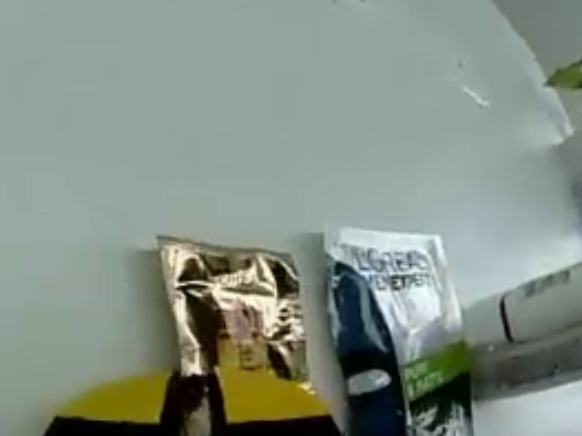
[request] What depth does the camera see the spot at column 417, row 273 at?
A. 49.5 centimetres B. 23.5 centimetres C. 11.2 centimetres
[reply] B.
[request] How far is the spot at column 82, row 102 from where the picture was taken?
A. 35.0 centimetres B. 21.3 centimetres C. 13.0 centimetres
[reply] C.
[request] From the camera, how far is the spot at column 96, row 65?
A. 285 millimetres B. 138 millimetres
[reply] B.
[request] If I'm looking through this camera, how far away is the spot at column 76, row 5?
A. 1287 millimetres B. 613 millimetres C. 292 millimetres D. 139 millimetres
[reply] D.
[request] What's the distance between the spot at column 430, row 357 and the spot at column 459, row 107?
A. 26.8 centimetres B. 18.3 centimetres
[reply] A.
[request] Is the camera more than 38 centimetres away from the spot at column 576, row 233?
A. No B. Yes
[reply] B.
